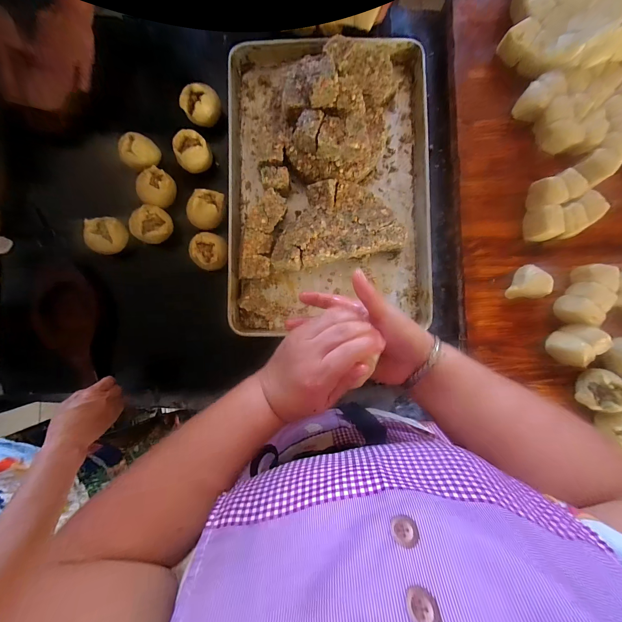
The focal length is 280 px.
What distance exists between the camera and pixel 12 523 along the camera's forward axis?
34.6 cm

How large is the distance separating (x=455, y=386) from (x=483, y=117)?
1.918 feet

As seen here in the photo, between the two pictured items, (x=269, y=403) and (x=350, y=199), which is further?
(x=350, y=199)

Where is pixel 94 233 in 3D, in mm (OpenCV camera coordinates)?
(-434, -155, 565)

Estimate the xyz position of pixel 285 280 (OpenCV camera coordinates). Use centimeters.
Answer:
(-5.5, -6.6, 60.3)

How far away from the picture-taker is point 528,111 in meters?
0.562

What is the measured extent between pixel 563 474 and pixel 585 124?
2.174 ft

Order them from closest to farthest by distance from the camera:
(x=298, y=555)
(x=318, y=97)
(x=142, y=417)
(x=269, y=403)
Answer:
(x=298, y=555) < (x=269, y=403) < (x=318, y=97) < (x=142, y=417)

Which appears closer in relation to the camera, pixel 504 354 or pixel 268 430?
pixel 268 430

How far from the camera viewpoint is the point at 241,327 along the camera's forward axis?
58.3cm

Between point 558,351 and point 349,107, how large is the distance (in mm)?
608

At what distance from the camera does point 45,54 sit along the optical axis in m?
0.563

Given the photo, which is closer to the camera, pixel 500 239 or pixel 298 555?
pixel 298 555

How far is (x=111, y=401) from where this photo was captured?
488mm

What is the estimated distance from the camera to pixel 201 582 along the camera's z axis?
0.559ft

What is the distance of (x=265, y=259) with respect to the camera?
1.845ft

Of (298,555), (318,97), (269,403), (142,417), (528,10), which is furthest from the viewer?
(142,417)

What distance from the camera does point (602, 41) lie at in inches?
21.08

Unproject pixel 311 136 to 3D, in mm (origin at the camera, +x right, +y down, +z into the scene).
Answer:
(1, -320, 517)

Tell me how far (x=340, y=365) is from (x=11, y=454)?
0.594 m

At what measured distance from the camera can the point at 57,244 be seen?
0.593 m

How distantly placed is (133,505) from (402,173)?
684mm

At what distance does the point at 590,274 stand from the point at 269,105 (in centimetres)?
70.5
